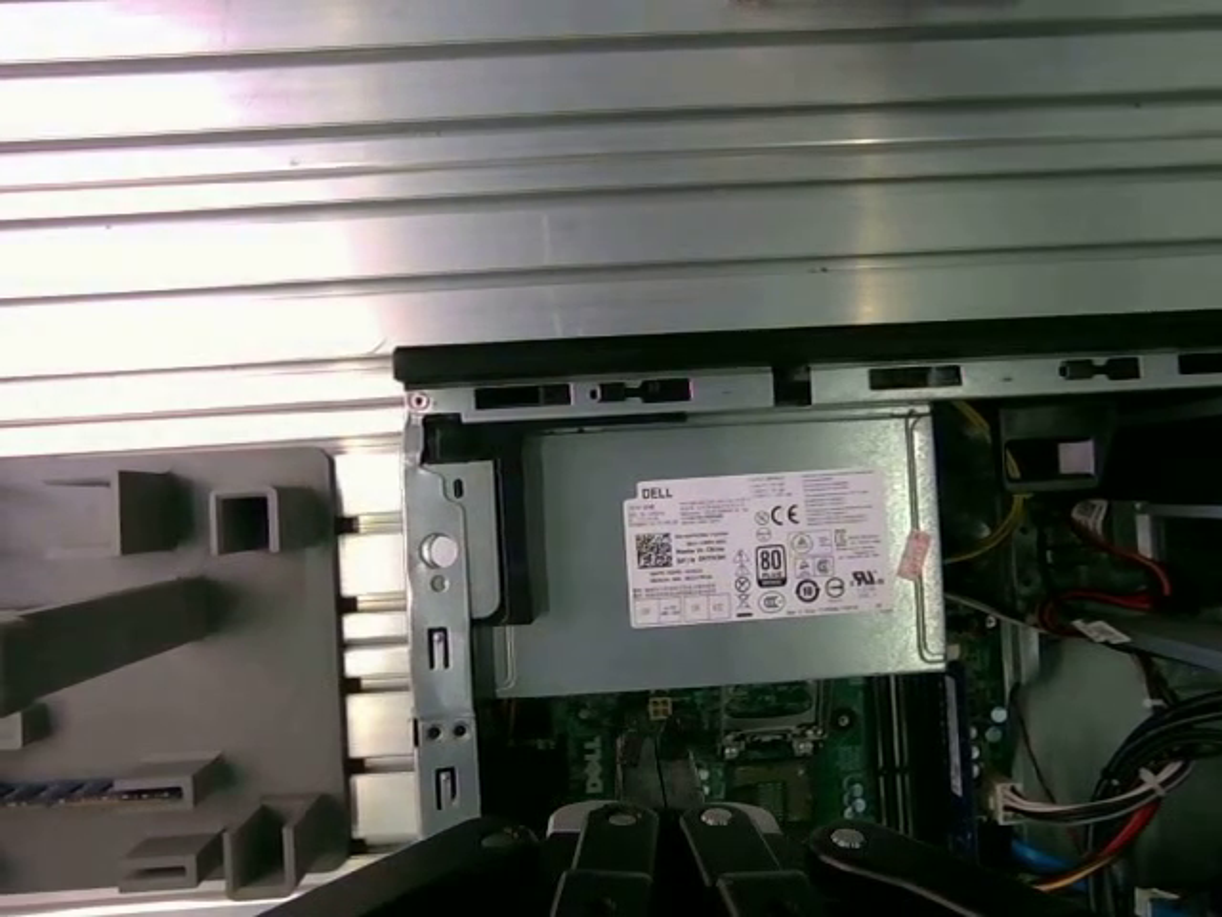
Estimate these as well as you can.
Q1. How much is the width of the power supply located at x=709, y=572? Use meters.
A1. 0.078 m

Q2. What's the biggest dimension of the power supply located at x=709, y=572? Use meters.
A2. 0.120 m

